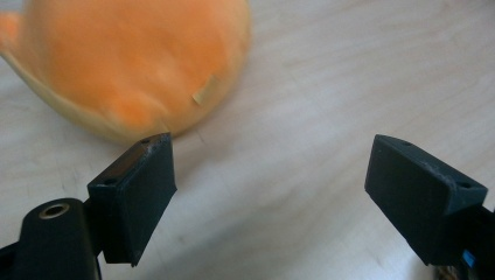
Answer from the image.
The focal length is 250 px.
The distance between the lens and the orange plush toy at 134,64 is 13.9 centimeters.
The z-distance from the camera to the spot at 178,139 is 19.2 centimeters.
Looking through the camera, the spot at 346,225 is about 16.4 centimeters away.
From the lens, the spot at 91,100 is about 13.6 centimeters away.
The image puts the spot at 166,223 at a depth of 16.3 centimeters.
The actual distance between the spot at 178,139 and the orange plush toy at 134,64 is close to 6.7 centimeters.
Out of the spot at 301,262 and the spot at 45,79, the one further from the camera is the spot at 301,262.
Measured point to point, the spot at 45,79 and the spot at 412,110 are 25.5 centimeters apart.
